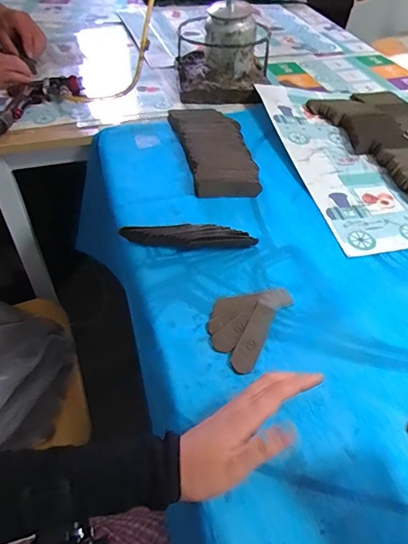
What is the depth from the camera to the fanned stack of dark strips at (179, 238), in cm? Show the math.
Edge pixels: (121, 236), (252, 236)
Real size across the line of sight: about 17.7 cm
Size in pixels = 252 - 121 = 131 px
Focal length: about 410 px
Distance from the camera = focal length * real size / size in pixels = 410 * 17.7 / 131 = 55.4 cm
